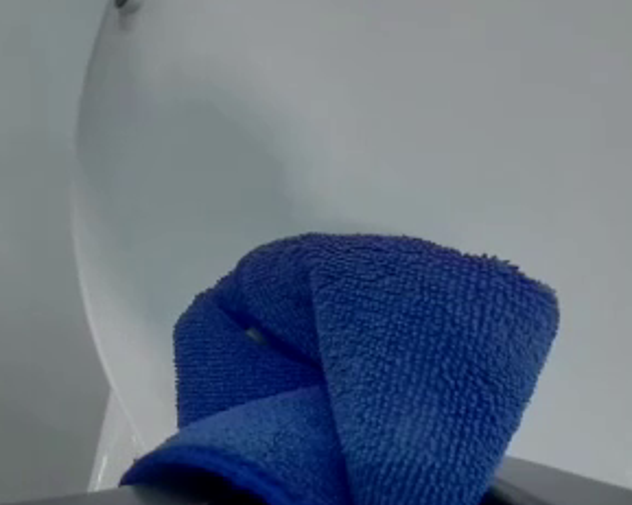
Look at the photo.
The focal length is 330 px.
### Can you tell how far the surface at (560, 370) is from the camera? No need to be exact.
~10 cm

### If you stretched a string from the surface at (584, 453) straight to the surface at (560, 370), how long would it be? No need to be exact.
~4 cm

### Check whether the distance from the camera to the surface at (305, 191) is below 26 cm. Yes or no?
Yes

